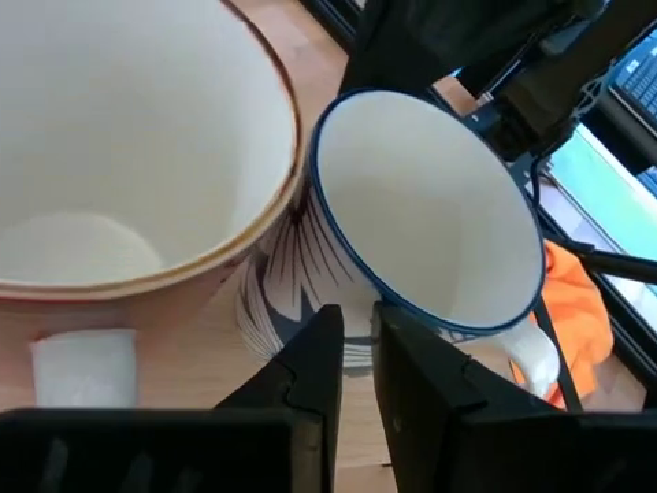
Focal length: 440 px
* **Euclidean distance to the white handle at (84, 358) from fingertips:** 6.0 cm
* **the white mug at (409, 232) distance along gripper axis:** 5.7 cm
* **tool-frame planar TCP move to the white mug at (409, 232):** 2.5 cm to the right, 0.7 cm up
